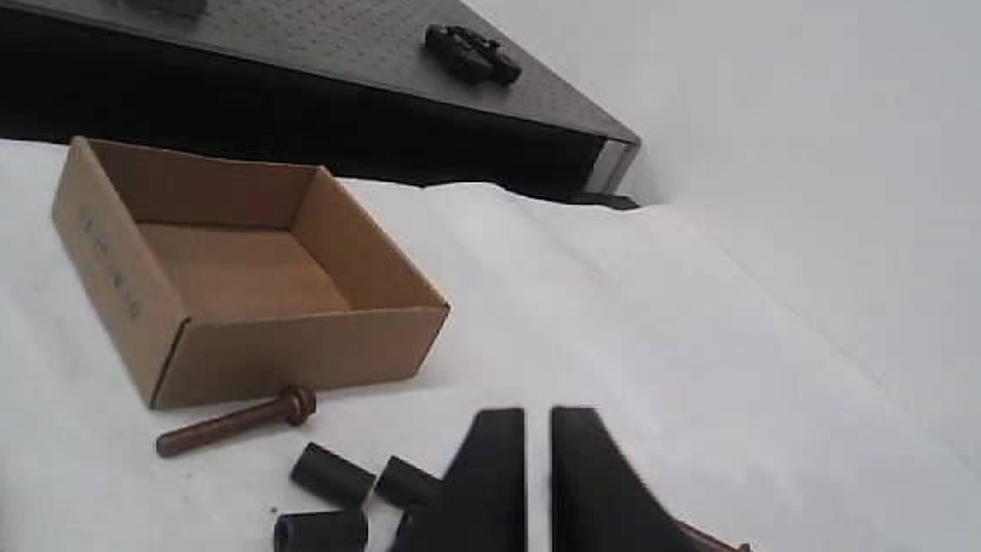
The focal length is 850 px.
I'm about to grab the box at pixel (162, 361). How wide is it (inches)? 7.2 inches
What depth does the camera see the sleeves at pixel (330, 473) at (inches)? 14.4 inches
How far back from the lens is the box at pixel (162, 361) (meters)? 0.361 meters
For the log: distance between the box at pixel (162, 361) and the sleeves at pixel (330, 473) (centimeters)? 8.4 centimeters
